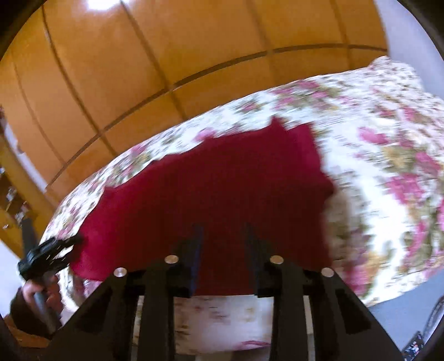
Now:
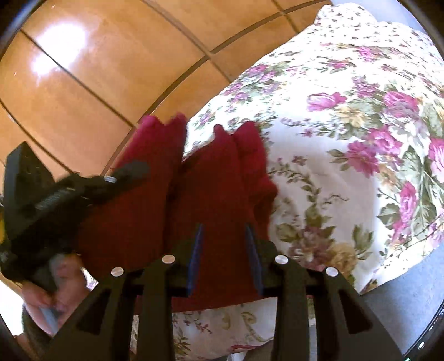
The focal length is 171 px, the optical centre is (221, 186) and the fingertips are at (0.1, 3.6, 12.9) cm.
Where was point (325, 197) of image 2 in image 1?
[371, 210]
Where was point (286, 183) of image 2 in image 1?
[340, 189]
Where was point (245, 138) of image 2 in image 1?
[300, 139]
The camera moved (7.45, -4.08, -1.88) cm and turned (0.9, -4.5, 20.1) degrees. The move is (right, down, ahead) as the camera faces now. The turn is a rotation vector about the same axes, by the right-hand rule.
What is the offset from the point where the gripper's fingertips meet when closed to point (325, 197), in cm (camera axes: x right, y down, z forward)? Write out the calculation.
Match in image 1: (371, 210)
Lens distortion: too large to triangulate
Depth ≈ 13.7 cm
Right of the camera ≈ 9.6 cm
Down from the camera ≈ 1.1 cm
Offset = (right, down, depth) - fingertips = (9.6, 1.1, 13.7) - (0.1, 3.6, 12.9) = (9.5, -2.5, 0.8) cm
If I closed now, would that point be between the fingertips? no
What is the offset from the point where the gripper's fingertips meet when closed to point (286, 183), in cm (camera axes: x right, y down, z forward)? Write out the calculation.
Match in image 1: (340, 189)
Lens distortion: too large to triangulate
Depth ≈ 17.3 cm
Right of the camera ≈ 6.9 cm
Down from the camera ≈ -0.3 cm
Offset = (right, down, depth) - fingertips = (6.9, -0.3, 17.3) - (0.1, 3.6, 12.9) = (6.8, -3.9, 4.4) cm
If I closed now, would that point be between the fingertips? no
